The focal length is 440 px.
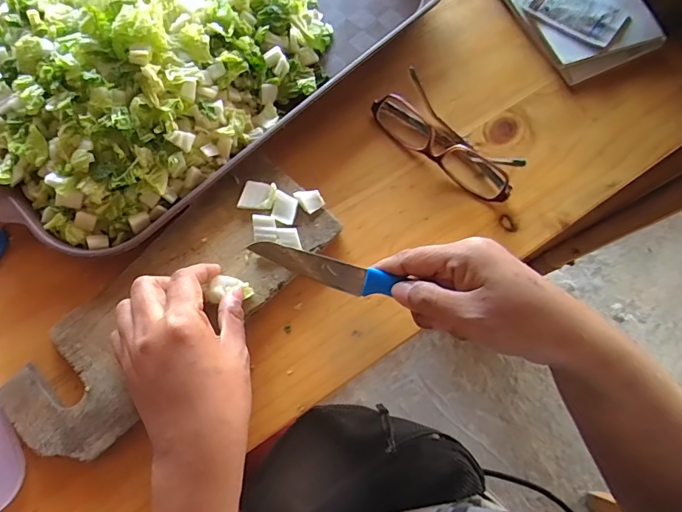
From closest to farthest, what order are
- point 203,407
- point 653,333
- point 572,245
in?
point 203,407 → point 572,245 → point 653,333

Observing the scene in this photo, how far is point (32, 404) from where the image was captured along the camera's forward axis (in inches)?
10.84

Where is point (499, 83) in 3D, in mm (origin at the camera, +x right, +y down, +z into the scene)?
(140, -156, 425)

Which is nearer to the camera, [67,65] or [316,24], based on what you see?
[67,65]

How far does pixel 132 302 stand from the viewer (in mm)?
269

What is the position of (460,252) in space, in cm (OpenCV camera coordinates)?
(7.2, -0.2, 28.7)

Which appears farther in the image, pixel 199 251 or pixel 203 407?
pixel 199 251

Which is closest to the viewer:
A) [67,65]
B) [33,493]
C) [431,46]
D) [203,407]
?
[203,407]

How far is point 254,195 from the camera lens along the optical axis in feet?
1.12

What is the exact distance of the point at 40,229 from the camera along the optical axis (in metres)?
0.30

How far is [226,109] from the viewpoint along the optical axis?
35.1 centimetres

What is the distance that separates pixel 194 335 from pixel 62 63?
23.3cm

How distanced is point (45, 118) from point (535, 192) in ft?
1.32

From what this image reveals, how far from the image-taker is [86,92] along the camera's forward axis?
0.995 ft

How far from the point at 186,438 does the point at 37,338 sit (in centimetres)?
16.8

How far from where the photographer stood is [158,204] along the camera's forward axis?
32.7cm

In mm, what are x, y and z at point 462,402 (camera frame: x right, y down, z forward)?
(276, 345, 1079)

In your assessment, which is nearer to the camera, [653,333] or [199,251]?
[199,251]

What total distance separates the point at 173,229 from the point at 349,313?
152 mm

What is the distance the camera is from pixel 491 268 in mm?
278

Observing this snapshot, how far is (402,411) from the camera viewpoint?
1.04 m

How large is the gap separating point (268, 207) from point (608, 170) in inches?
11.53

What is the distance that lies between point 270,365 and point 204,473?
97 millimetres
